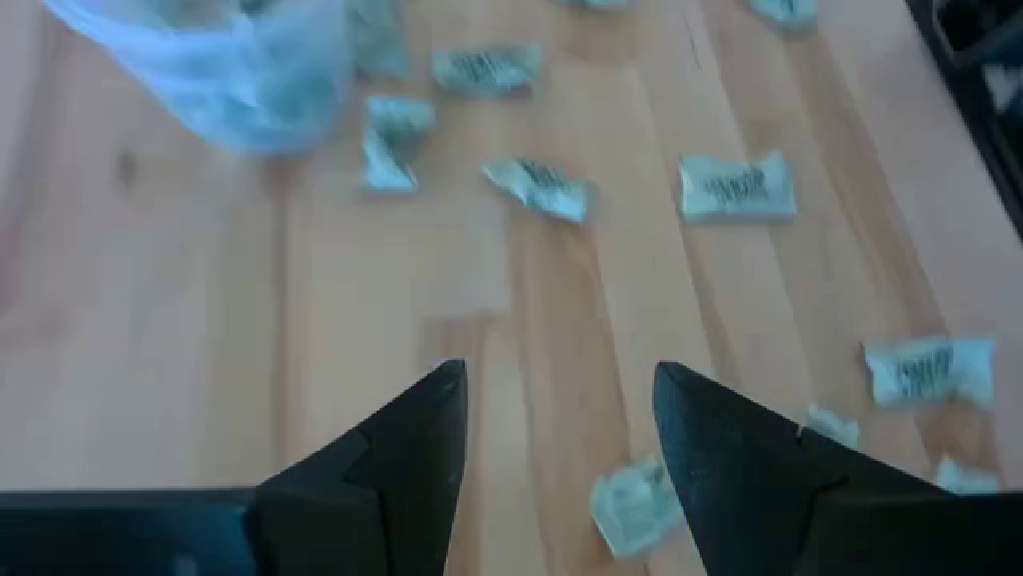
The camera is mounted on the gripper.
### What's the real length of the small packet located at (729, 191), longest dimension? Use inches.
roughly 2.3 inches

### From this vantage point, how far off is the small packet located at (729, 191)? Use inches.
roughly 10.2 inches

